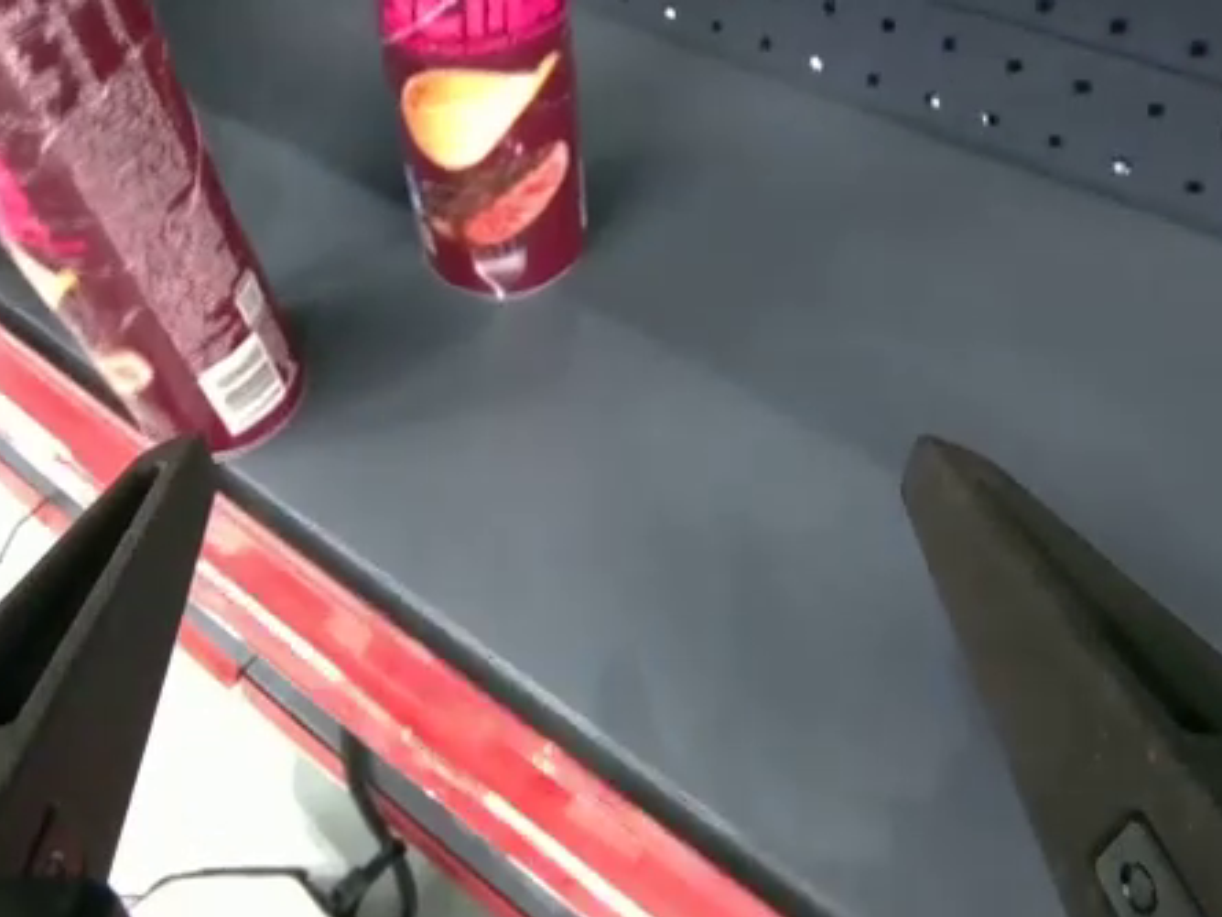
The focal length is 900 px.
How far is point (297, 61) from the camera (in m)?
0.438
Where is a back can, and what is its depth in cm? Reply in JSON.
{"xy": [490, 138], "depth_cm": 27.7}
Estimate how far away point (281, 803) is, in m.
1.163
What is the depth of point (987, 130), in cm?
35.1
